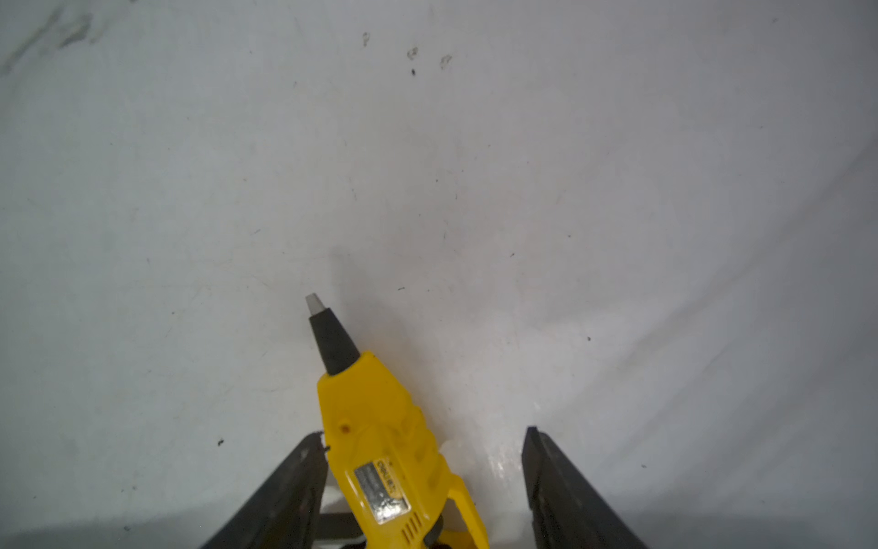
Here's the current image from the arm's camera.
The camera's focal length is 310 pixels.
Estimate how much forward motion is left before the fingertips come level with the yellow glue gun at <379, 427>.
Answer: 0.7 cm
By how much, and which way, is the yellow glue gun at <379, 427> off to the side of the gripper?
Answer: left: 1.7 cm
